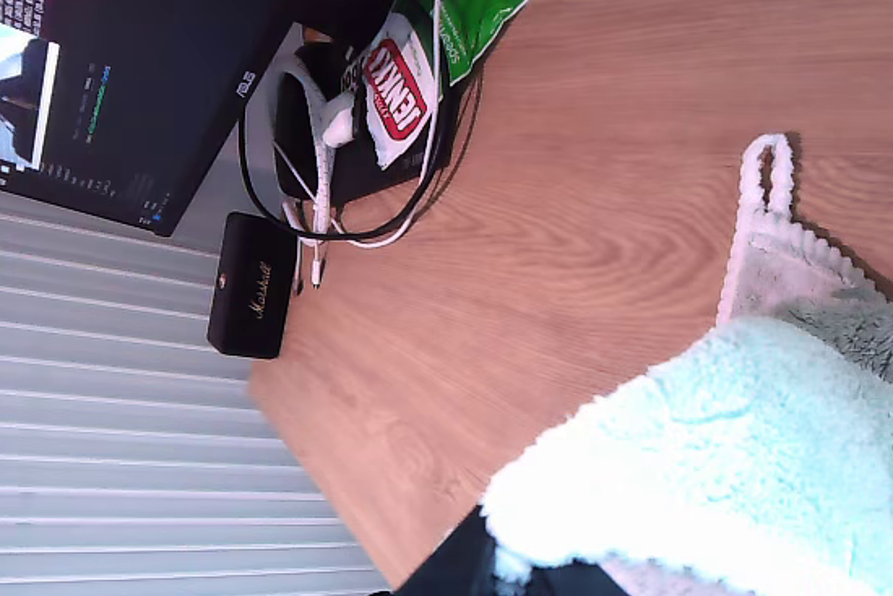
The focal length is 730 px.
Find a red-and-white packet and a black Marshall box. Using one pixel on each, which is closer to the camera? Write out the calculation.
Red-and-white packet: at (390, 78), depth ≈ 60.6 cm
Black Marshall box: at (255, 286), depth ≈ 82.4 cm
Comparison: 60.6 < 82.4
Answer: red-and-white packet
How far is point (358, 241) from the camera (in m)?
0.687
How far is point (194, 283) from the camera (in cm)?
90.0
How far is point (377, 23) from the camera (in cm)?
63.2
